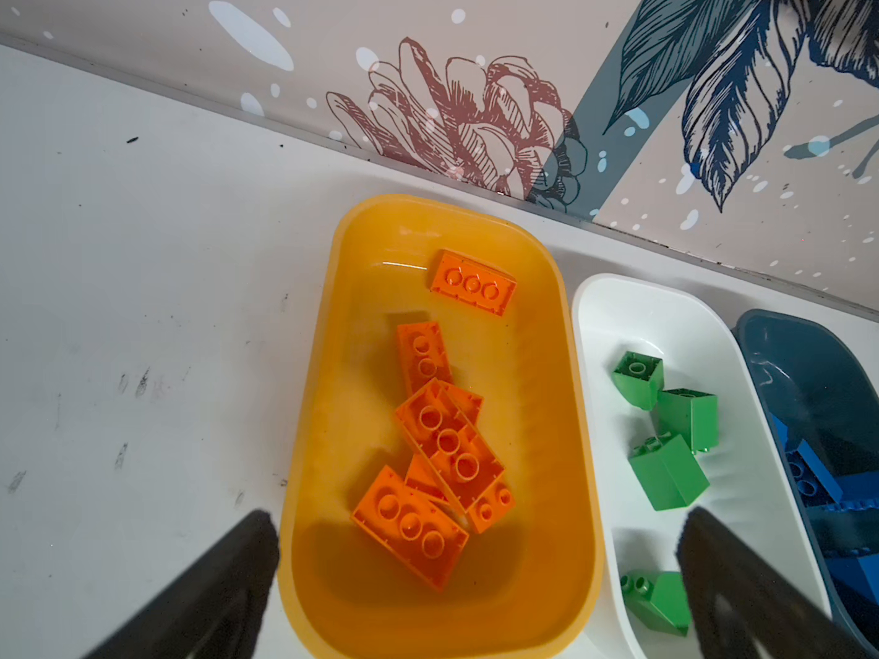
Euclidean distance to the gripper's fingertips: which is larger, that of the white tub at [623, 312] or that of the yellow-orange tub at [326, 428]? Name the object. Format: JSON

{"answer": "white tub"}

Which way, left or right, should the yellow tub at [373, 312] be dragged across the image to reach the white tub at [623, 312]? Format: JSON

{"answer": "right"}

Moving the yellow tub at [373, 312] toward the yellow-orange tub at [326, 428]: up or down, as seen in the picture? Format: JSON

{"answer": "down"}

